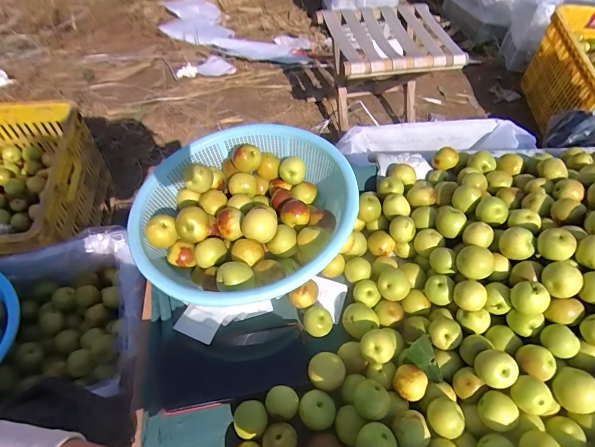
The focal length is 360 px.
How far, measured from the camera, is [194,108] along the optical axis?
1.148 metres

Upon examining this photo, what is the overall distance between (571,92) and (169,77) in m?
1.311

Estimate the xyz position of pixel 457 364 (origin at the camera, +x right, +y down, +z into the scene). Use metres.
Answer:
(0.180, 0.158, 0.402)

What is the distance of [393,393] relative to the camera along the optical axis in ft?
1.278

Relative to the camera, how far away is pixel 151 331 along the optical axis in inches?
17.53

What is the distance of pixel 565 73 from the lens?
1.098 metres

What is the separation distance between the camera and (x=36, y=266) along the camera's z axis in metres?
0.624

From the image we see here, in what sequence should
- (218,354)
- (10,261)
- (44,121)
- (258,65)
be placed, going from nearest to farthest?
(218,354), (10,261), (44,121), (258,65)

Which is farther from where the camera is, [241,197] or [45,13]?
[45,13]

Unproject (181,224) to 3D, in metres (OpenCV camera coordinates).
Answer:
(-0.128, 0.001, 0.394)

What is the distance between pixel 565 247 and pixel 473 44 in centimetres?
175.5

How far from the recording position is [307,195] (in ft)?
1.602

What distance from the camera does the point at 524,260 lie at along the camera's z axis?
416 millimetres

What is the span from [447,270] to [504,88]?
1.284 meters

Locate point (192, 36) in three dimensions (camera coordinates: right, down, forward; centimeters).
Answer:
(-45.0, -79.9, 153.1)

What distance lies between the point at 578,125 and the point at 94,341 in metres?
1.145

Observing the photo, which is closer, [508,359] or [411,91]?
[508,359]

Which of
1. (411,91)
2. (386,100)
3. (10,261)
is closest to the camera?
(10,261)

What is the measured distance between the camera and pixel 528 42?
4.551ft

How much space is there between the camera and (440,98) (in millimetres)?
1323

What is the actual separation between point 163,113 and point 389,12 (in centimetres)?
73.5

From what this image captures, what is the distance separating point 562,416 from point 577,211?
0.751 feet

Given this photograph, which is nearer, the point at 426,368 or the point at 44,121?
the point at 426,368
